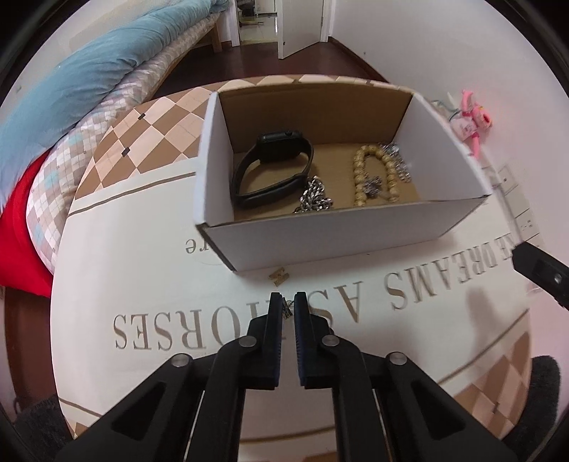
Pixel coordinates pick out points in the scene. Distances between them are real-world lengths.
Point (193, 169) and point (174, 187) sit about 1.0 inches from each other.
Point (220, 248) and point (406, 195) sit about 6.6 inches from each other.
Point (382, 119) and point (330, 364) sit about 8.2 inches from each other.
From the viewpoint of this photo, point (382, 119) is 6.8 inches away.
